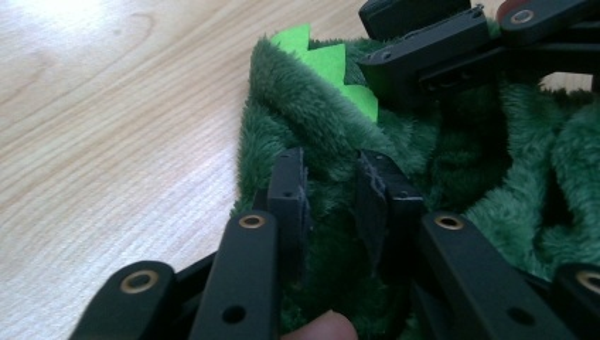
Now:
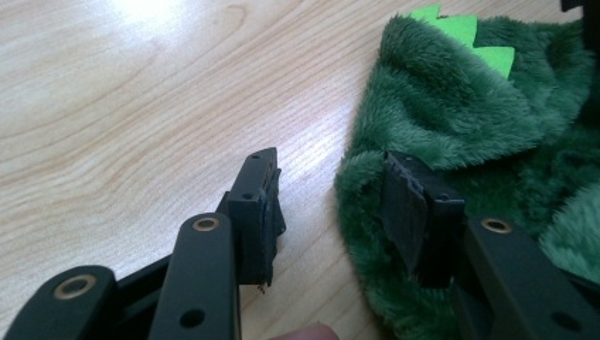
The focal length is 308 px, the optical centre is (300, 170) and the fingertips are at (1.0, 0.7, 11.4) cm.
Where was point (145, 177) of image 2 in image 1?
[30, 218]
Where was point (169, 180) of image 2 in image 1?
[62, 219]
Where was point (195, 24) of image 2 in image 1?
[92, 35]
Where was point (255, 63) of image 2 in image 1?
[165, 78]
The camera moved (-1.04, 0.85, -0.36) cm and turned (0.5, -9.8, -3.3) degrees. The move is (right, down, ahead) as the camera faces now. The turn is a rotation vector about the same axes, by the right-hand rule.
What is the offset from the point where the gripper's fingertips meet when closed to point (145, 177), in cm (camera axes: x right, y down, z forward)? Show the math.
Match in image 1: (30, 218)
Lens distortion: small
Corrected for the turn = (30, 218) rotated by (-0.5, 9.8, 3.3) degrees = (109, 202)
Parallax in x = 109 − 145 = -36 px
Pixels from centre = 109 − 300 = -191 px
Depth = (focal length × move right − pixels from centre × move ahead) / parallax = (308 × (-1.04) − (-191) × (-0.36)) / (-36) = (-320.32 − 68.76) / (-36) = -389.08 / (-36) = 10.8 cm
Right of the camera = (x − centre x) × depth / focal length = (145 − 300) × 10.8 / 308 = -5.4 cm
Down from the camera = (y − centre y) × depth / focal length = (177 − 170) × 10.8 / 308 = 0.2 cm
From the fingertips = (right, down, depth) − fingertips = (-5.4, 0.2, 10.8) − (1.0, 0.7, 11.4) = (-6.4, -0.5, -0.6) cm
Between the fingers? no
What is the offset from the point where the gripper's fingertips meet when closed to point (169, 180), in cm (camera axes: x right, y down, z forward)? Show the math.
Match in image 1: (62, 219)
Lens distortion: small
Corrected for the turn = (62, 219) rotated by (-0.5, 9.8, 3.3) degrees = (135, 206)
Parallax in x = 135 − 169 = -34 px
Pixels from centre = 135 − 300 = -165 px
Depth = (focal length × move right − pixels from centre × move ahead) / parallax = (308 × (-1.04) − (-165) × (-0.36)) / (-34) = (-320.32 − 59.4) / (-34) = -379.72 / (-34) = 11.2 cm
Right of the camera = (x − centre x) × depth / focal length = (169 − 300) × 11.2 / 308 = -4.8 cm
Down from the camera = (y − centre y) × depth / focal length = (180 − 170) × 11.2 / 308 = 0.4 cm
From the fingertips = (right, down, depth) − fingertips = (-4.8, 0.4, 11.2) − (1.0, 0.7, 11.4) = (-5.8, -0.3, -0.2) cm
Between the fingers? no
